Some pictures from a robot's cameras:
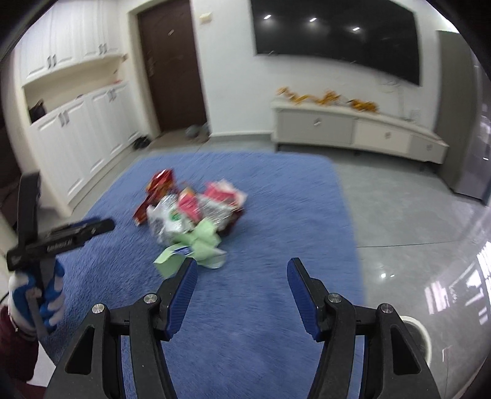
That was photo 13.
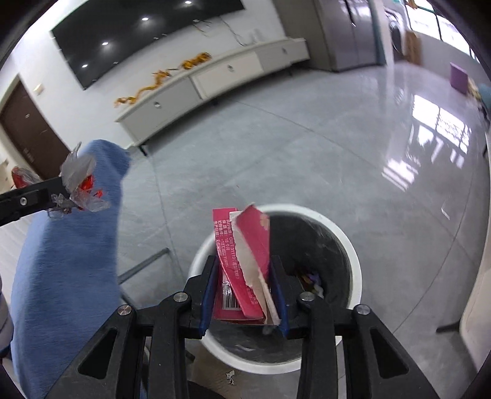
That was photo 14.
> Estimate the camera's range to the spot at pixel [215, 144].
approx. 3 ft
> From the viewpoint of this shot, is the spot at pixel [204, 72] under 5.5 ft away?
yes
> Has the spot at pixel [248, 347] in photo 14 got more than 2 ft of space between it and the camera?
no
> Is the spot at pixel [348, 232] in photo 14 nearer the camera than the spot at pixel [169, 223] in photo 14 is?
yes
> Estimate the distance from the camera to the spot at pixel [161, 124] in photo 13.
approx. 7 ft
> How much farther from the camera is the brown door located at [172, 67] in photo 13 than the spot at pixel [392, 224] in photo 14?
4 ft
